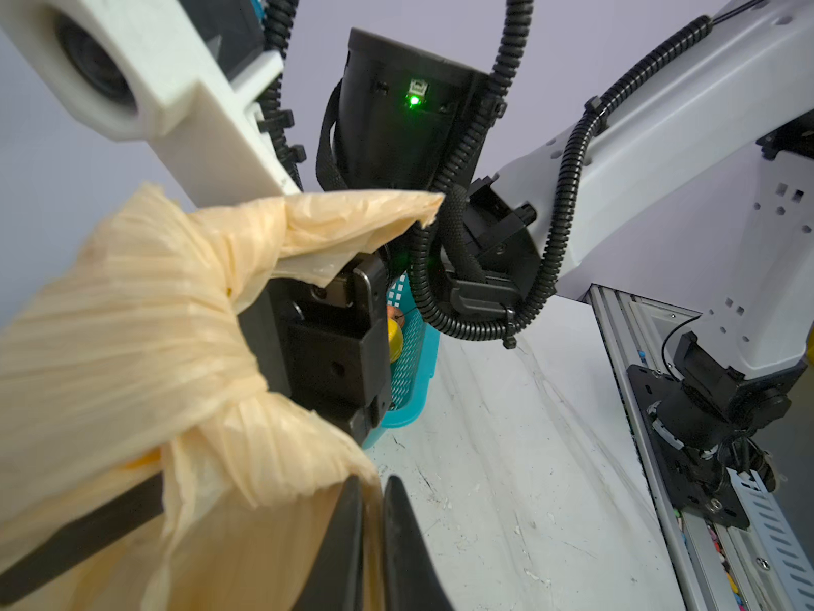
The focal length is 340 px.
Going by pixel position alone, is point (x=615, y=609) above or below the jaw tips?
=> Below.
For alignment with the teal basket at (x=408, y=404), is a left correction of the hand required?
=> No.
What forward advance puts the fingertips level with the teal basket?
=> 15.7 centimeters.
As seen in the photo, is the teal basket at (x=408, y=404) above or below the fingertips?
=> Above.
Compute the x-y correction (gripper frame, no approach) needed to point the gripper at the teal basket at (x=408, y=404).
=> Right 2.8 centimeters; down 11.1 centimeters.
